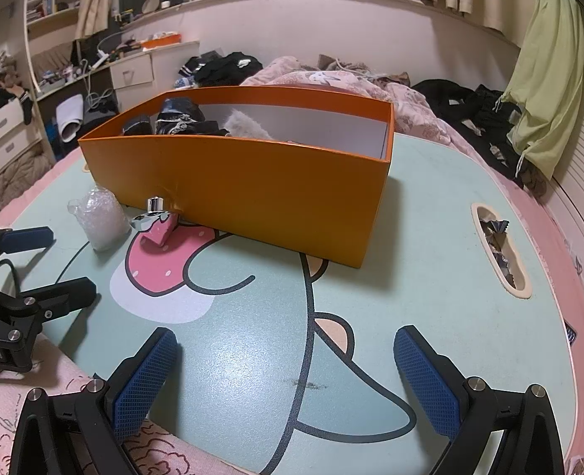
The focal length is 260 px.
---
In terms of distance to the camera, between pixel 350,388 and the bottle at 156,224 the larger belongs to the bottle at 156,224.
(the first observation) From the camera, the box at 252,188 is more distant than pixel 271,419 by 46 mm.
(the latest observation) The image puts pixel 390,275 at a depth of 140 mm.
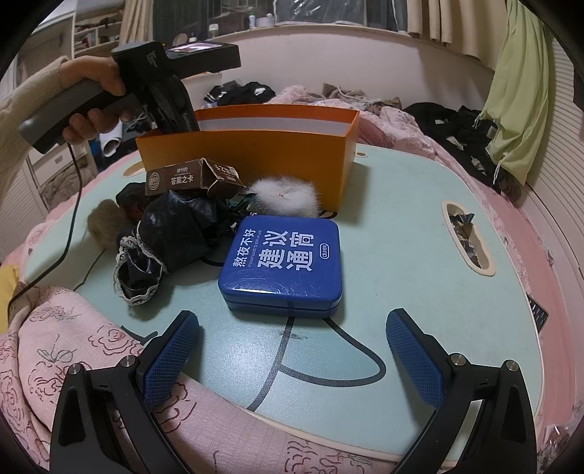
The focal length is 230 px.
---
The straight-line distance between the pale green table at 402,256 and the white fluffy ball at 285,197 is 96 mm.
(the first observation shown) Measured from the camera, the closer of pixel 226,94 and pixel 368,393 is pixel 368,393.
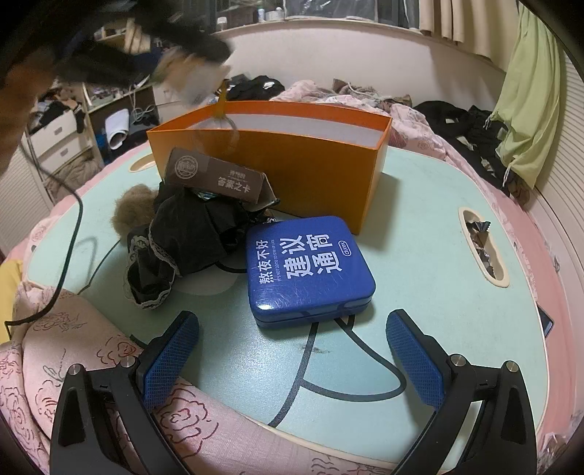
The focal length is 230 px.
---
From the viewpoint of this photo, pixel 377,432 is 74 mm away.
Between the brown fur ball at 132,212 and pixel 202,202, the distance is 92 mm.
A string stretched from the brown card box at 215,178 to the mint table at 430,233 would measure 170 mm.
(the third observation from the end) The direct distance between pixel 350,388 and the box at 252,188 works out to 107 mm.
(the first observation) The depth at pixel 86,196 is 138 mm.
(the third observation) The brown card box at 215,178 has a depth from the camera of 108 mm.
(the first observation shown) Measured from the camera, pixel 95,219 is 135 mm away.
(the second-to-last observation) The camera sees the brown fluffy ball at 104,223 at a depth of 148 mm.
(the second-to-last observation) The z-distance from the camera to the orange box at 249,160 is 174 mm.
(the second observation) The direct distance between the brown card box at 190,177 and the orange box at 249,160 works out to 63 mm.
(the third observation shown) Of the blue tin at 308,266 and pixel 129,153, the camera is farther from pixel 129,153.
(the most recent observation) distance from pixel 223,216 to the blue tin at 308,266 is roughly 52 mm
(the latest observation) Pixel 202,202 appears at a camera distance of 113 mm.
